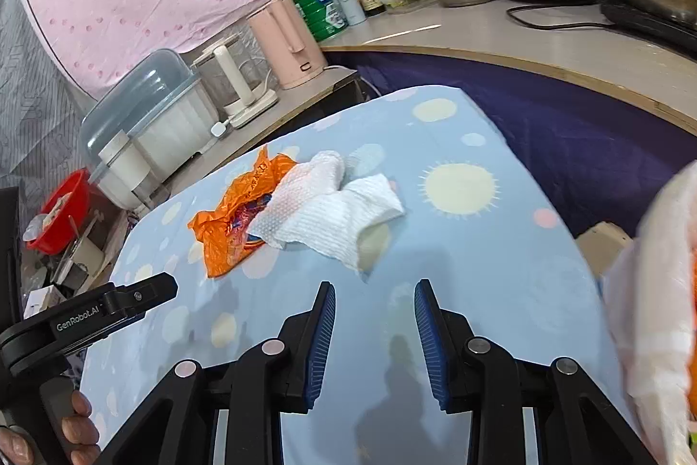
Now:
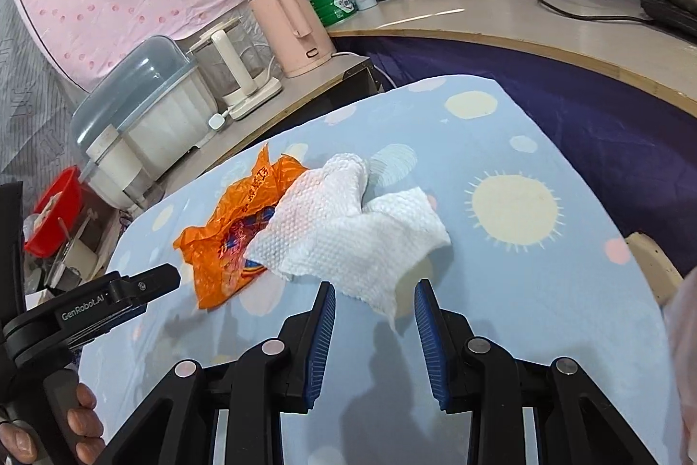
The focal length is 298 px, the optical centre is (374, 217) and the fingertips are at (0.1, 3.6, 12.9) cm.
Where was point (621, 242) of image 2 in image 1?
[550, 212]
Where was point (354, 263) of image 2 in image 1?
[330, 228]
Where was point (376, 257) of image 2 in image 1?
[346, 222]
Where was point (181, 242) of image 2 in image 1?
[194, 222]
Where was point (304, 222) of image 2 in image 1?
[295, 204]
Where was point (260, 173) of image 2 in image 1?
[261, 167]
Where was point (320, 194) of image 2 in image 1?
[307, 182]
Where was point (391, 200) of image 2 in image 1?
[360, 184]
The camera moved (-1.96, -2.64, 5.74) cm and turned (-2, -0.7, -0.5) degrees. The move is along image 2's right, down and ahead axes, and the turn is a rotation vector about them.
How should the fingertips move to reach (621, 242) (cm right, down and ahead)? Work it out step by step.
Match in image 1: (550, 212)
Lens distortion: too large to triangulate
Depth ≈ 14.2 cm
Right of the camera ≈ 15.9 cm
Down from the camera ≈ 1.6 cm
Offset = (right, down, depth) - fingertips = (15.9, 1.6, 14.2) - (0.1, 3.6, 12.9) = (15.8, -2.0, 1.3) cm
Between the fingers? no
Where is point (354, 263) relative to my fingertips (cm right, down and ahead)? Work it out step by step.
Match in image 1: (330, 228)
Lens distortion: small
Corrected for the turn = (330, 228) rotated by (2, 0.7, 0.5) degrees = (334, 217)
Disparity in y = 217 - 263 = -46 px
Pixels from centre = 217 - 217 = 0 px
Depth = (focal length × move down - pixels from centre × move ahead) / disparity = (298 × (-2.64) - 0 × 5.74) / (-46) = (-786.72 - 0) / (-46) = -786.72 / (-46) = 17.1 cm
Right of the camera = (x - centre x) × depth / focal length = (354 - 374) × 17.1 / 298 = -1.1 cm
Down from the camera = (y - centre y) × depth / focal length = (263 - 217) × 17.1 / 298 = 2.6 cm
Offset = (right, down, depth) - fingertips = (-1.1, 2.6, 17.1) - (0.1, 3.6, 12.9) = (-1.2, -1.0, 4.2) cm
Between the fingers? no
